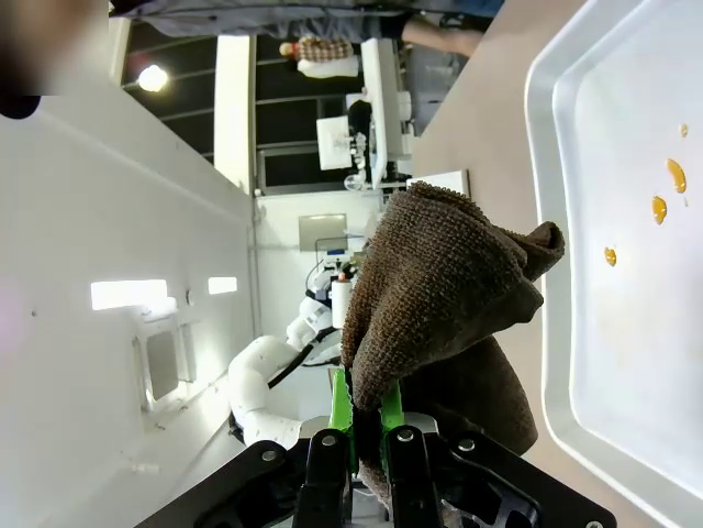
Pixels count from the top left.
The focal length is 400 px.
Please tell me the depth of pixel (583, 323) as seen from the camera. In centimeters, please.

31.9 cm.

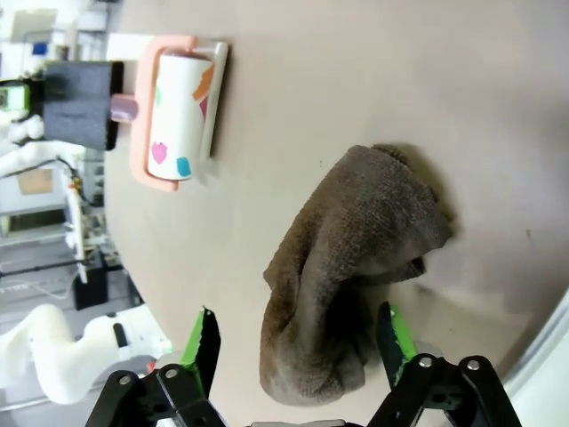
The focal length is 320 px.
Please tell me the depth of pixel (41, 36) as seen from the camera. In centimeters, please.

296.5 cm.

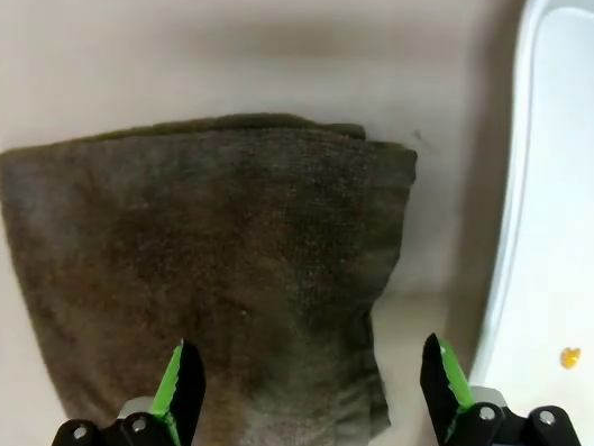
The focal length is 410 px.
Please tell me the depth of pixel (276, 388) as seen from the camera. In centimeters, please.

16.0 cm.

